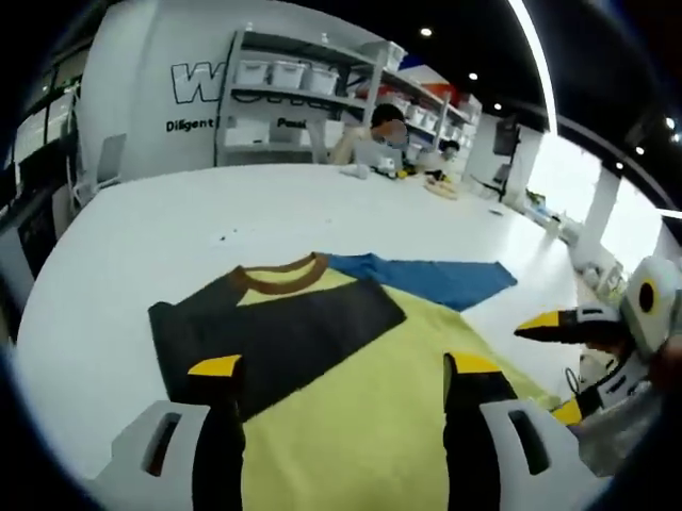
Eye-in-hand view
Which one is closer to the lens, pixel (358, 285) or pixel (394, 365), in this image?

pixel (394, 365)

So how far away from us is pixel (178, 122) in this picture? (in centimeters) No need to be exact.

149 cm

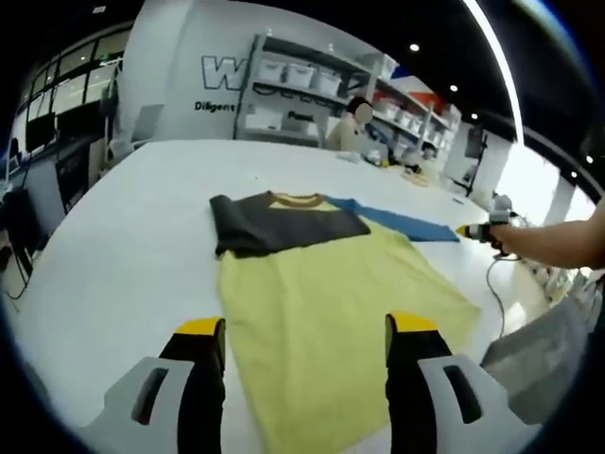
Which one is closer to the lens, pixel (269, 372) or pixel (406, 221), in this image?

pixel (269, 372)

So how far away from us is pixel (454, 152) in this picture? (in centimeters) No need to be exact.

405 cm

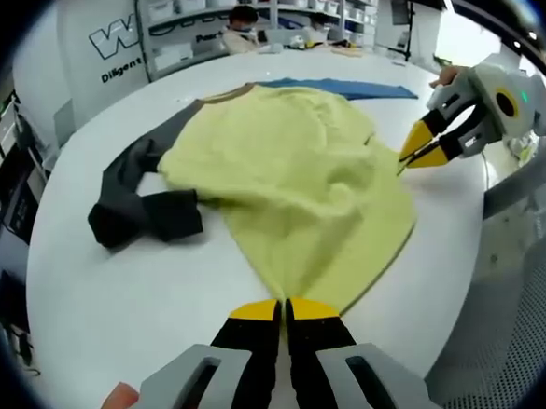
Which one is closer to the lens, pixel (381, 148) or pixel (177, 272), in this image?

pixel (177, 272)

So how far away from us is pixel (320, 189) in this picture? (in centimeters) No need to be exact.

17 cm

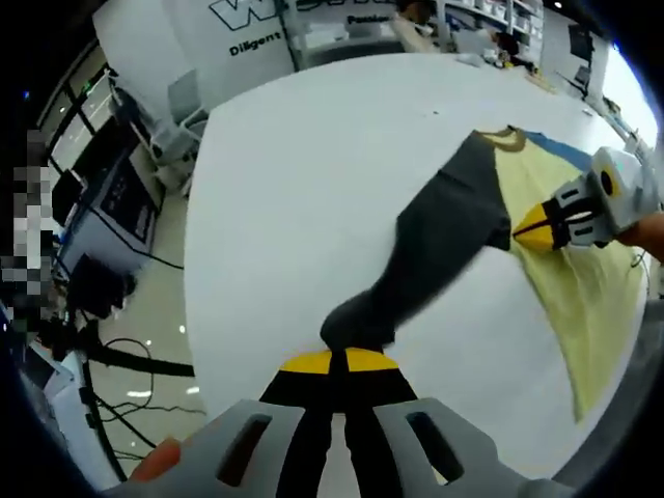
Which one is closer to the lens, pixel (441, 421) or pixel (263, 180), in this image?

pixel (441, 421)

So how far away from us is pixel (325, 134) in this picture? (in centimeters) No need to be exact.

33 cm

